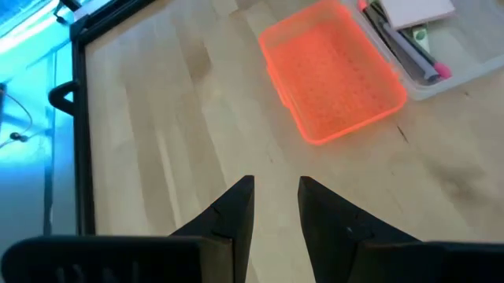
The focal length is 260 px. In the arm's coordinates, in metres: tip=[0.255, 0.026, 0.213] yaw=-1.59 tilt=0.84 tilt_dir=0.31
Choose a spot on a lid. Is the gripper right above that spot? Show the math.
Lid: at (331, 75)
Where the gripper would land: (328, 235)
Gap right in the picture ≈ 0.031 m
Gap up in the picture ≈ 0.222 m
Picture right, in the arm's axes = (cos(yaw), sin(yaw)) = (cos(-1.59), sin(-1.59)) = (-0.019, -1.000)
Picture up, in the arm's axes = (-sin(yaw), cos(yaw)) = (1.000, -0.019)
Move = gap right × picture right + gap up × picture up = 0.031 × (-0.019, -1.000) + 0.222 × (1.000, -0.019) = (0.221, -0.035) m
New position = tip + move = (0.255, 0.026) + (0.221, -0.035) = (0.476, -0.009) m
Length of the move = √(0.221² + (-0.035)²) = 0.224 m
Lined up (within 0.02 m)? 0.224 ≥ 0.02, so no
